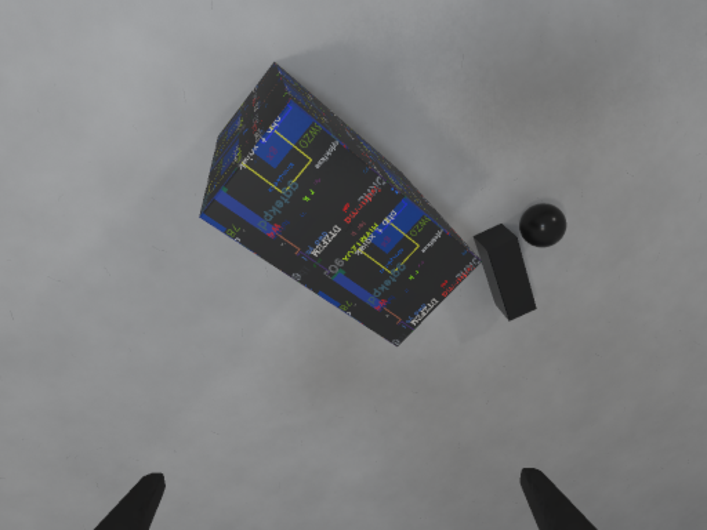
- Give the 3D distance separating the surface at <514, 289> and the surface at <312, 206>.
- 29.8 centimeters
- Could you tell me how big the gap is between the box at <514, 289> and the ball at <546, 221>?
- 1.0 centimeters
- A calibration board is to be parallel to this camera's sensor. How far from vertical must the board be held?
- 61 deg
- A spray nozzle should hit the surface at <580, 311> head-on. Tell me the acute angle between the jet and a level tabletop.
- 90 deg
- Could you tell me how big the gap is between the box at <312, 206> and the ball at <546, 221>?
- 12.5 centimeters
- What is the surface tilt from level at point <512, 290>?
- 0 deg
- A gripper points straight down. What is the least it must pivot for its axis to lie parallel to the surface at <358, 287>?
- 90 deg
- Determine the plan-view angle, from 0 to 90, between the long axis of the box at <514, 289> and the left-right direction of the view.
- 67 deg
